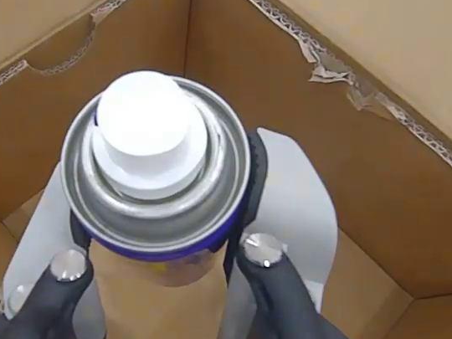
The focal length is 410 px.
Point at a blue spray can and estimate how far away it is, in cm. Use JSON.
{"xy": [153, 155], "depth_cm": 7.7}
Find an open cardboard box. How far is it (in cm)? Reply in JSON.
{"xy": [408, 56], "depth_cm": 22.3}
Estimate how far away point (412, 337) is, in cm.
28.8
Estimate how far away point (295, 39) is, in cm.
24.5
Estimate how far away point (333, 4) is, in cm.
23.6
